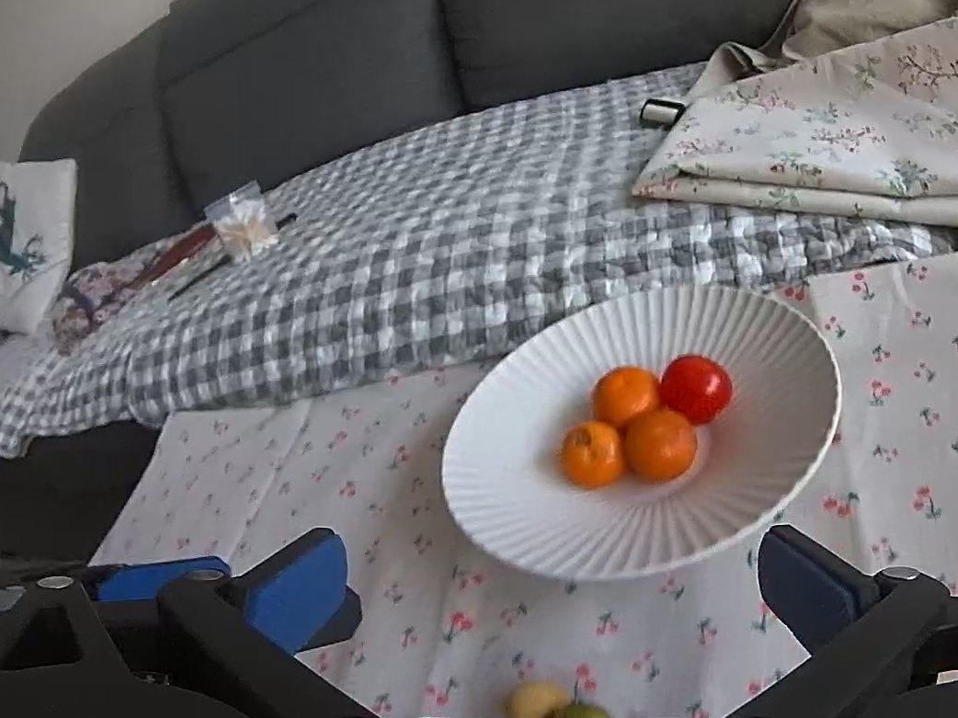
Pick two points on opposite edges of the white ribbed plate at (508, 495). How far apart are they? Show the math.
Physical size ≈ 21.2 cm
Opposite edges: (446, 495), (837, 373)
Size in the image = √((837 - 446)² + (495 - 373)²) = 410 px
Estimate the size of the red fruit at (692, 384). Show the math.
Physical size ≈ 3.8 cm
Opposite edges: (666, 367), (725, 407)
Size in the image = √((725 - 666)² + (407 - 367)²) = 71 px
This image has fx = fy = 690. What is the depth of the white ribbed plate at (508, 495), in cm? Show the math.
Depth = focal length × physical size / size in the image = 690 × 21.2 / 410 = 35.7 cm
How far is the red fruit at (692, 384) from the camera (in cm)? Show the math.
Depth = focal length × physical size / size in the image = 690 × 3.8 / 71 = 36.9 cm
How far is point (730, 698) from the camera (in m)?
0.253
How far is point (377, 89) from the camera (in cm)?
96.8
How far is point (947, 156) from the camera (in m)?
0.421
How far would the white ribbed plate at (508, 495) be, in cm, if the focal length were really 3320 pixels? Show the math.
Depth = focal length × physical size / size in the image = 3320 × 21.2 / 410 = 171.7 cm
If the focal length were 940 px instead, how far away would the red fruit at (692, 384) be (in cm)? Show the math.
Depth = focal length × physical size / size in the image = 940 × 3.8 / 71 = 50.3 cm
